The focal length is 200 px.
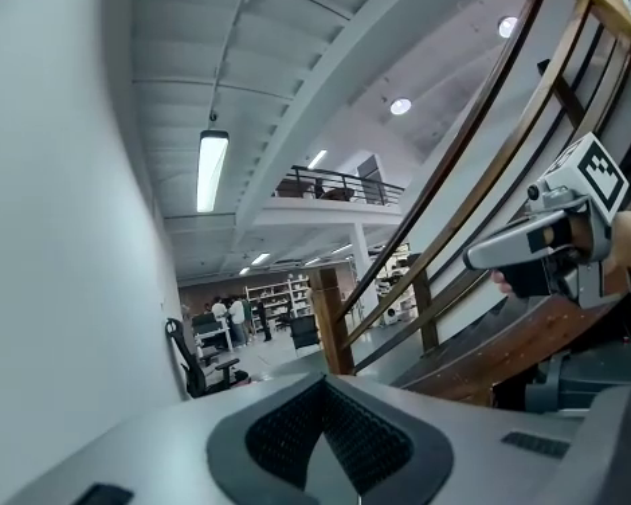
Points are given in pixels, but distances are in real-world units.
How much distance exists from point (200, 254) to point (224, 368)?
365.8 cm

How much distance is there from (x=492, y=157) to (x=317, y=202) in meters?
2.985

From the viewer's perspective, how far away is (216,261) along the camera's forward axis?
5173mm

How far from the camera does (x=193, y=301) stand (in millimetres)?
5676

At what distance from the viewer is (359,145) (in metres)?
5.900

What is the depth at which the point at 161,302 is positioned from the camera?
5.708 ft

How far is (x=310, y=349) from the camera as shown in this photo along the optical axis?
11.812 ft

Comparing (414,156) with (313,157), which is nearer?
(313,157)

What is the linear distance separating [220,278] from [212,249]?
194.1 centimetres

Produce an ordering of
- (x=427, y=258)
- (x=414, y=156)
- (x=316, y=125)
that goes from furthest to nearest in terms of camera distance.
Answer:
(x=414, y=156) > (x=316, y=125) > (x=427, y=258)

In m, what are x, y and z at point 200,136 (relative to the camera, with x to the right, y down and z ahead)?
(-0.742, -0.772, 1.160)

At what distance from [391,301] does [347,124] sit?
228.00 inches

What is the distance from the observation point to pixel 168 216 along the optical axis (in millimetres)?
2689

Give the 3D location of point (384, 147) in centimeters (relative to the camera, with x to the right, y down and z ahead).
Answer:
(220.0, -347.6, 613.3)

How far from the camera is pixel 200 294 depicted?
579.8 centimetres

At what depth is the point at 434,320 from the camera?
216.6cm

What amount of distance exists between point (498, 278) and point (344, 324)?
4.506ft

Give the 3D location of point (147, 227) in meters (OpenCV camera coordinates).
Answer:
(-1.499, -0.260, 1.535)

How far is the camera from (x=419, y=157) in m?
6.745

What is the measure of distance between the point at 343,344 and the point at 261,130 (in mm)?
1929

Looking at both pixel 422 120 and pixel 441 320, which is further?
pixel 422 120

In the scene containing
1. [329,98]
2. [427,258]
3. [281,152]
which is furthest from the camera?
[281,152]

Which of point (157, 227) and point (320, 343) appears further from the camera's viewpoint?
point (320, 343)
